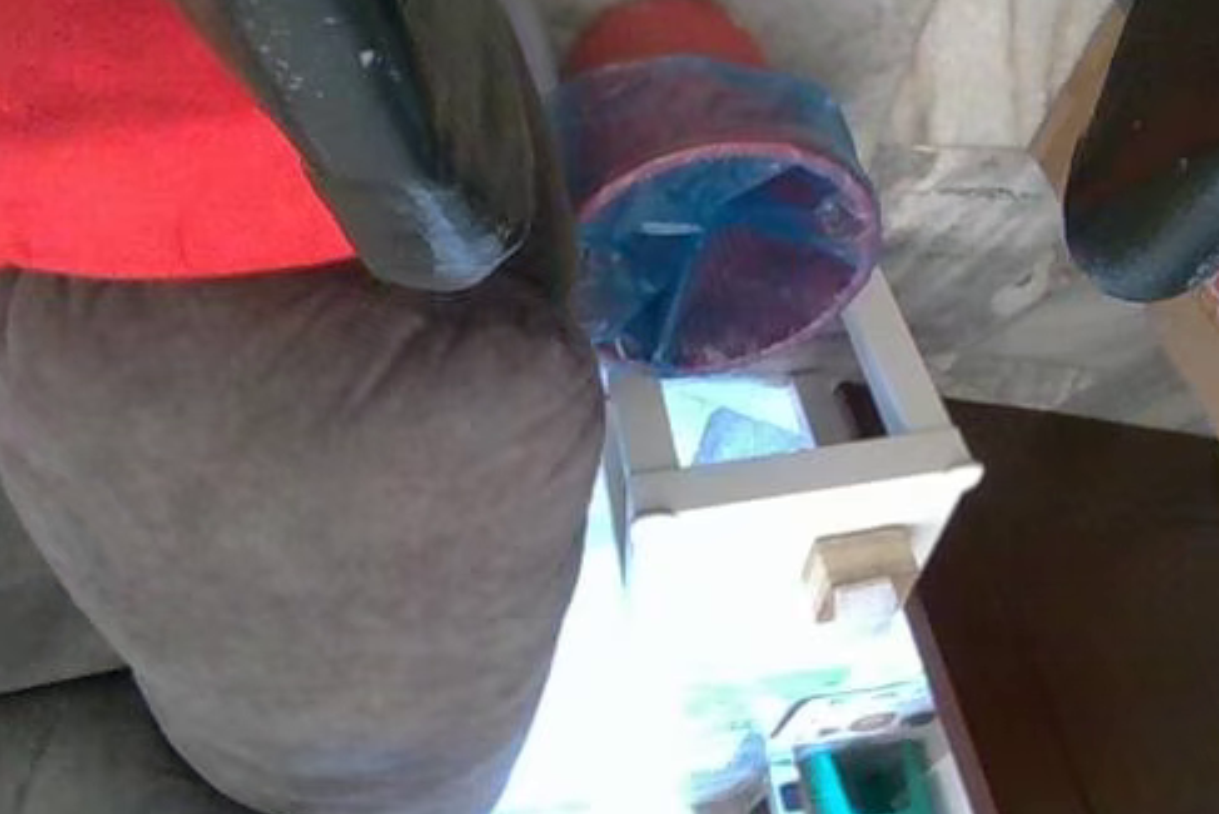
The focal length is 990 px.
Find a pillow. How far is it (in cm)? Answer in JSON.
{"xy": [306, 484], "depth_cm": 38.7}
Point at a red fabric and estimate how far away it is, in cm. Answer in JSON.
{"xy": [86, 144], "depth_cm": 31.1}
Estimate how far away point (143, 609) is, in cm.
46.4
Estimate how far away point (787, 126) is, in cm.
74.0
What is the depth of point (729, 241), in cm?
89.9
